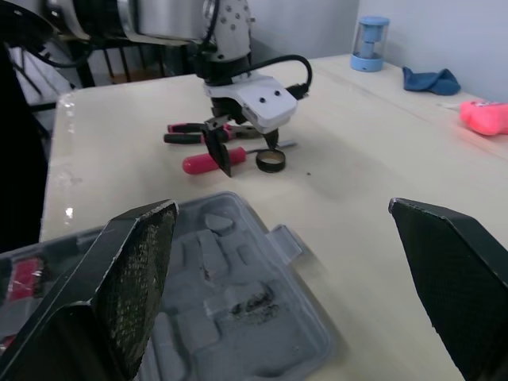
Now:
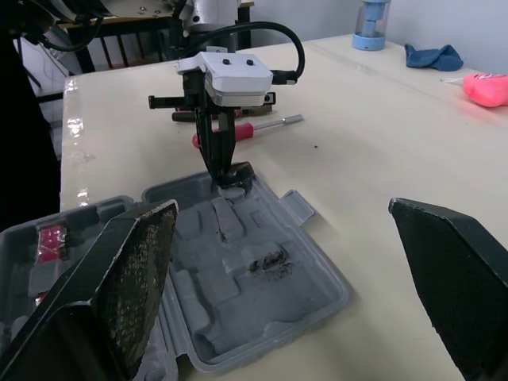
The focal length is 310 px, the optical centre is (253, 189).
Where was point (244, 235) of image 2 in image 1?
[228, 273]
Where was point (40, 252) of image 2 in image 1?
[12, 289]
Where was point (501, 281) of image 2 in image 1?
on the gripper
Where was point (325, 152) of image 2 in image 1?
[317, 180]
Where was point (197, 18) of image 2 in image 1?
moved
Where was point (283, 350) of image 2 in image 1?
out of view
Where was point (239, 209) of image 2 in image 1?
[225, 242]
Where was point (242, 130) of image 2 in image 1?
[235, 154]
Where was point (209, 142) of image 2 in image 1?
moved
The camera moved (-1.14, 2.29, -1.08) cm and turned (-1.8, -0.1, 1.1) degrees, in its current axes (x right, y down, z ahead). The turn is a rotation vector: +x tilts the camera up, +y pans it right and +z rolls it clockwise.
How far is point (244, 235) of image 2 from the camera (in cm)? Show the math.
In image 1: (228, 273)
Lens distortion: small
Without the rotation = (228, 273) rotated by (1.8, 0.1, -1.1) degrees = (230, 263)
Shift in y = 263 − 235 = 28 px
Pixels from centre = 263 − 189 = 74 px
Depth = (focal length × move down − pixels from centre × move ahead) / shift = (310 × 2.29 − 74 × (-1.08)) / 28 = (709.9 − (-79.92)) / 28 = 789.82 / 28 = 28.2 cm
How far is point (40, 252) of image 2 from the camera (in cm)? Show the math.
In image 1: (12, 289)
Lens distortion: small
Without the rotation = (12, 289) rotated by (1.8, 0.1, -1.1) degrees = (17, 283)
Shift in y = 283 − 252 = 31 px
Pixels from centre = 283 − 189 = 94 px
Depth = (focal length × move down − pixels from centre × move ahead) / shift = (310 × 2.29 − 94 × (-1.08)) / 31 = (709.9 − (-101.52)) / 31 = 811.42 / 31 = 26.2 cm
